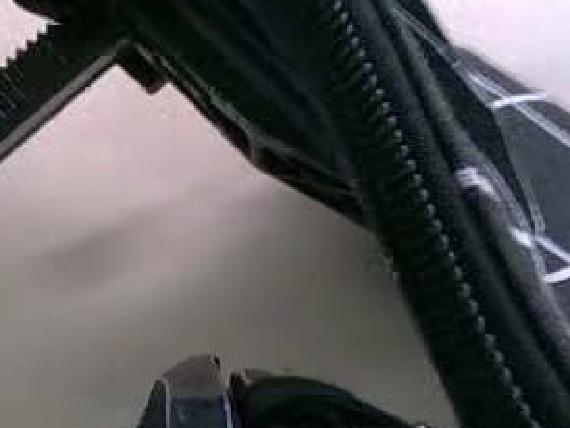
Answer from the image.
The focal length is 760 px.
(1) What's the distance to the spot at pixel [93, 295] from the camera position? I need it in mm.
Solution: 143 mm
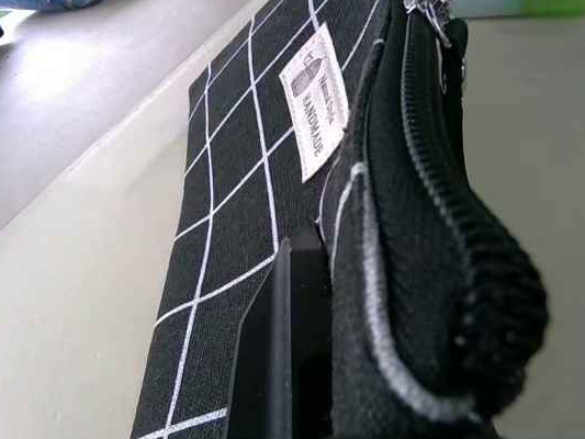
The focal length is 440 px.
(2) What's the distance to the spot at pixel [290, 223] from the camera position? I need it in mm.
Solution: 134 mm
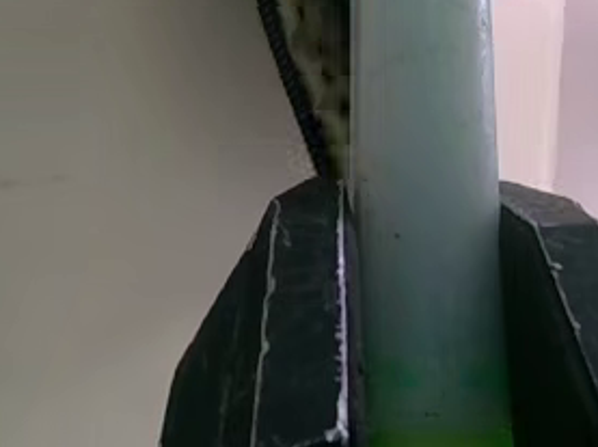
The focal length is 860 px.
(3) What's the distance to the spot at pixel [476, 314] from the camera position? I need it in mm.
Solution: 82 mm
